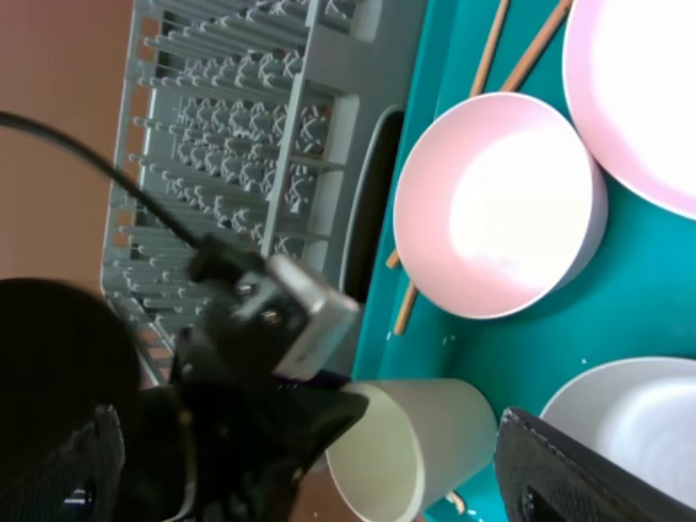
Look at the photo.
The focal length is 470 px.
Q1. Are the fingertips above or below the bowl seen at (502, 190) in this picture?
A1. Below.

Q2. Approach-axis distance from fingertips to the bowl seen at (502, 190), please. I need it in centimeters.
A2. 20.1

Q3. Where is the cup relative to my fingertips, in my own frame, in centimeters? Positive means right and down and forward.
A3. (5.6, 11.4, 10.7)

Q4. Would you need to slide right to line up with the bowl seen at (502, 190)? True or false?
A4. True.

